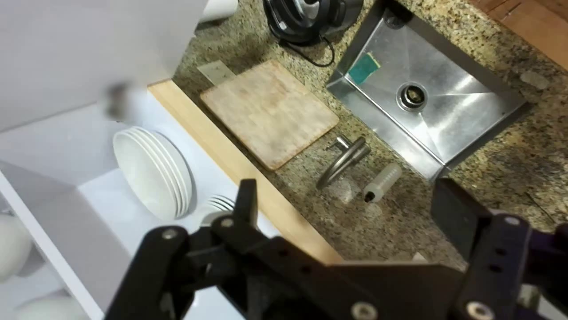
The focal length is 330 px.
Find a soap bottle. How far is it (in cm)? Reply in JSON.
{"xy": [384, 181], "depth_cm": 108.8}
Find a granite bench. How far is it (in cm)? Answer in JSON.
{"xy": [510, 150], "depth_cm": 90.6}
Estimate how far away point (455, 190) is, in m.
0.142
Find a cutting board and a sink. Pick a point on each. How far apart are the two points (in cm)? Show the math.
Cutting board: pixel (268, 114), depth ~ 114.1 cm
Sink: pixel (444, 120), depth ~ 114.3 cm
Offset across the image ~ 61.7 cm
Depth offset = 114.3 - 114.1 = 0.2 cm
Distance = sqrt(offset across the image**2 + depth offset**2) = sqrt(61.7**2 + 0.2**2) = 61.7 cm
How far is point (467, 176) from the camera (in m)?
1.017
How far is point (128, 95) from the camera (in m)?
0.689
